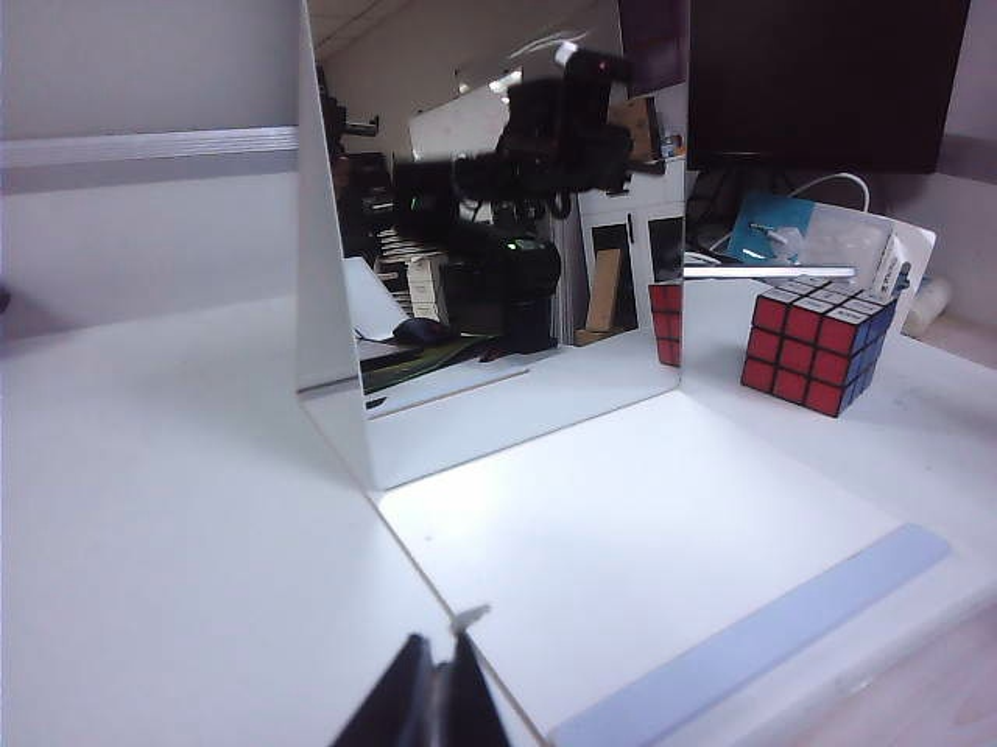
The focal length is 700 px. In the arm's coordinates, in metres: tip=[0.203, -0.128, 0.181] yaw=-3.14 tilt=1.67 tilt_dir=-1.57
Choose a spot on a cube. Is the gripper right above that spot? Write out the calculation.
Cube: at (818, 346)
Where the gripper would land: below the picture
Offset right in the picture ≈ 0.174 m
Offset up in the picture ≈ 0.287 m
Picture right, in the arm's axes = (cos(yaw), sin(yaw)) = (cos(-3.14), sin(-3.14)) = (-1.000, -0.002)
Picture up, in the arm's axes = (-sin(yaw), cos(yaw)) = (0.002, -1.000)
Move = offset right * picture right + offset up * picture up = 0.174 * (-1.000, -0.002) + 0.287 * (0.002, -1.000) = (-0.173, -0.287) m
New position = tip + move = (0.203, -0.128) + (-0.173, -0.287) = (0.030, -0.415) m
Distance to move = sqrt((-0.173)^2 + (-0.287)^2) = 0.335 m
Lined up (within 0.02 m)? 0.335 >= 0.02, so no
